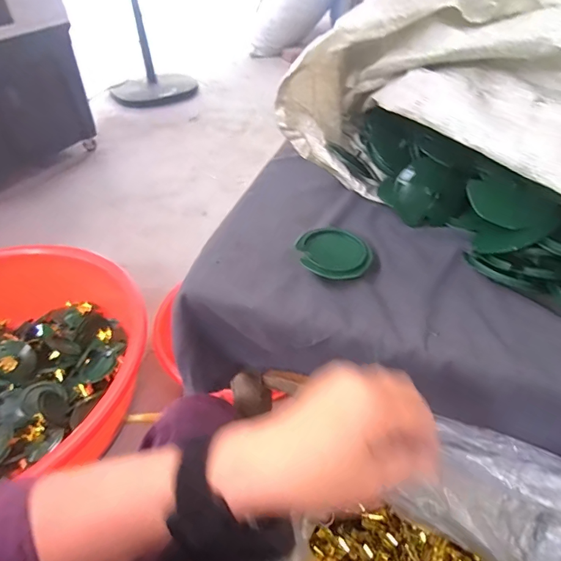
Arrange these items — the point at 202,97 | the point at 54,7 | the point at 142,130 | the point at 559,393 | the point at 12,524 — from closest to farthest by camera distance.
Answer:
the point at 12,524, the point at 559,393, the point at 54,7, the point at 142,130, the point at 202,97

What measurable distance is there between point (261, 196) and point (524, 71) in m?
0.283

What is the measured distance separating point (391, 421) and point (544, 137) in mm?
240

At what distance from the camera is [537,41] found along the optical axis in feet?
0.972

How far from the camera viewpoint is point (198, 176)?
4.706 feet

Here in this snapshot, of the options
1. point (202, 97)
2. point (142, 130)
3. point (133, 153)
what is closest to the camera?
point (133, 153)

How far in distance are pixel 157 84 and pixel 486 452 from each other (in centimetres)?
210.7

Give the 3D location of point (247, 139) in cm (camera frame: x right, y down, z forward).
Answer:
(-13.1, -56.6, 166.0)

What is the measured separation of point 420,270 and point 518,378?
128mm

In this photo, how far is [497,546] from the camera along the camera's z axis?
35.0cm

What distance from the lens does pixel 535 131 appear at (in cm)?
31.0

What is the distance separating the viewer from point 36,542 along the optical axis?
23.1 centimetres

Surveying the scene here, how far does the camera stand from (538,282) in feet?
1.210

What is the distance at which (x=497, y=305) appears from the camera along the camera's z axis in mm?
370

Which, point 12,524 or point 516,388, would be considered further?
point 516,388

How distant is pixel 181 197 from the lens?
4.485ft

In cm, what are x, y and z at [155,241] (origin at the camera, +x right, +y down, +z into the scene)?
(-38.0, -11.8, 125.6)

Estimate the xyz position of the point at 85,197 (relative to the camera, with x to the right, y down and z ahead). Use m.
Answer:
(-0.619, -0.264, 1.309)

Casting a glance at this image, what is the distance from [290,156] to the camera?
0.567 metres

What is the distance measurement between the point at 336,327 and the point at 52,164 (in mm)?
1454

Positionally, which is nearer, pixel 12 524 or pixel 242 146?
pixel 12 524

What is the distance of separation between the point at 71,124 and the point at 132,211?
51.8cm

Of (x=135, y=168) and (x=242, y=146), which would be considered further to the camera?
(x=242, y=146)
